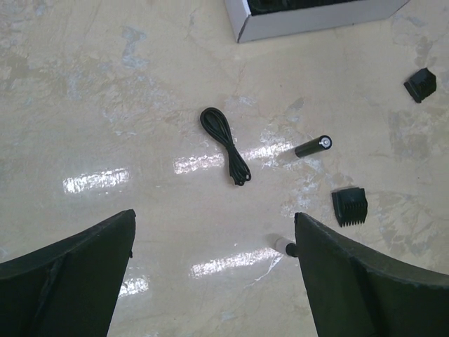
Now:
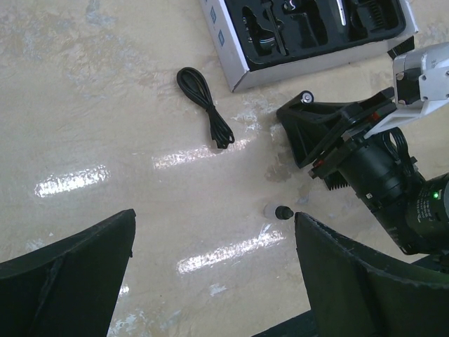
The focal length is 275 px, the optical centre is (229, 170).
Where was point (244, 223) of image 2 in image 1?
[256, 255]
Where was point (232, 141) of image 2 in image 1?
[249, 179]
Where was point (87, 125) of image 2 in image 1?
[117, 159]
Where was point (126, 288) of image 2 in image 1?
[144, 310]
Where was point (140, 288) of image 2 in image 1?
[157, 310]
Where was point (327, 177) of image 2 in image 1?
[339, 215]
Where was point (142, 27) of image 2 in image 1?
[171, 69]
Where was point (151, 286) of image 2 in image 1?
[166, 309]
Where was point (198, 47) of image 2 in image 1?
[222, 87]
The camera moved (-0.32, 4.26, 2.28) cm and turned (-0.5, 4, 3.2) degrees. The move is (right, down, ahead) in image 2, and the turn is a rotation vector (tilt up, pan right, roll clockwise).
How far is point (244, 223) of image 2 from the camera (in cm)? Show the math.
Same point in image 1: (256, 255)
Lens distortion: small
Without the rotation = (256, 255) rotated by (0.5, -4, -3.2) degrees = (241, 251)
Shift in y = 251 - 223 = 28 px
Pixels from centre = 251 - 170 = 81 px
Depth = (focal length · move down - pixels from centre · move ahead) / shift = (275 · 4.26 - 81 · 2.28) / 28 = (1171.5 - 184.68) / 28 = 986.82 / 28 = 35.2 cm
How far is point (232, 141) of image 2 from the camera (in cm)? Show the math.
Same point in image 1: (249, 179)
Lens distortion: small
Without the rotation = (249, 179) rotated by (0.5, -4, -3.2) degrees = (230, 176)
Shift in y = 176 - 141 = 35 px
Pixels from centre = 176 - 170 = 6 px
Depth = (focal length · move down - pixels from centre · move ahead) / shift = (275 · 4.26 - 6 · 2.28) / 35 = (1171.5 - 13.68) / 35 = 1157.82 / 35 = 33.1 cm
